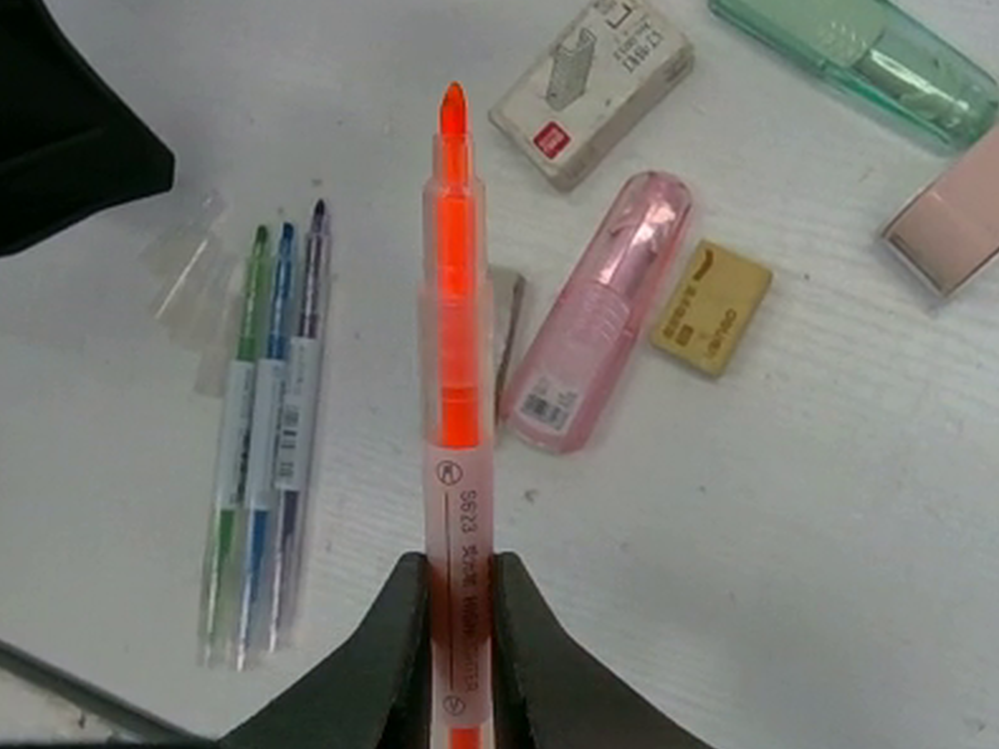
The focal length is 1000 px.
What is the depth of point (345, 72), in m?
0.320
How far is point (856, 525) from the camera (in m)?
0.272
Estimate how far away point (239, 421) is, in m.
0.326
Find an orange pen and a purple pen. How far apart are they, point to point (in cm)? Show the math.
Orange pen: at (456, 297), depth ≈ 12.4 cm
Purple pen: at (297, 418), depth ≈ 32.1 cm
Gap across the image ≈ 5.6 cm
Depth gap = 32.1 − 12.4 = 19.7 cm
Distance = √(gap across the image² + depth gap²) = √(5.6² + 19.7²) = 20.5 cm
